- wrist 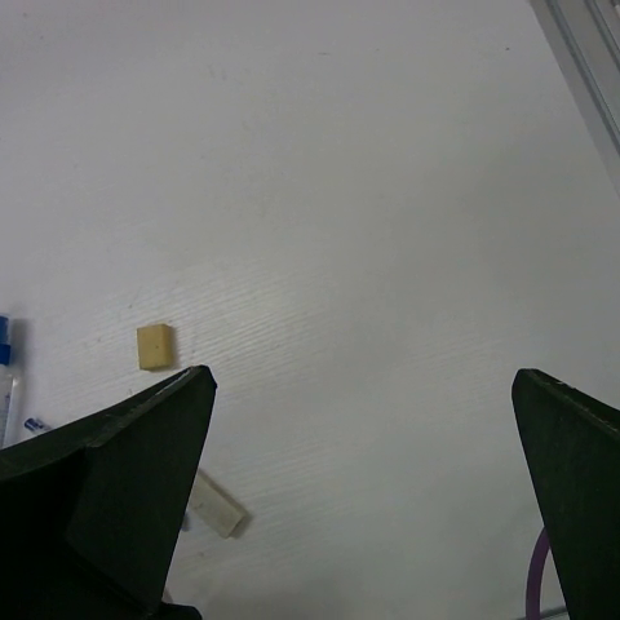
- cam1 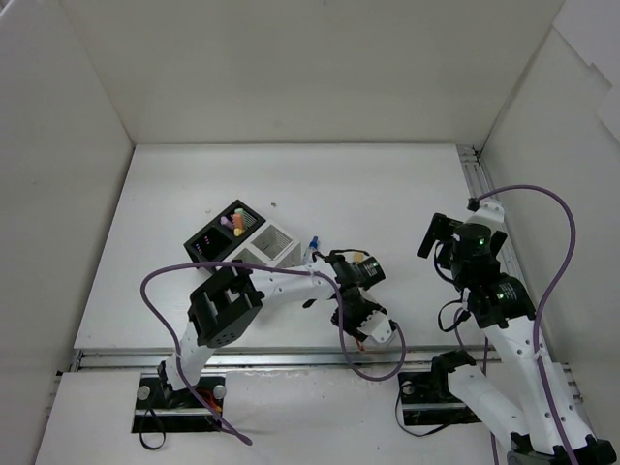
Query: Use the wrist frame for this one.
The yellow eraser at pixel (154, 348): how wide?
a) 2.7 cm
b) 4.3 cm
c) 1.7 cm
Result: a)
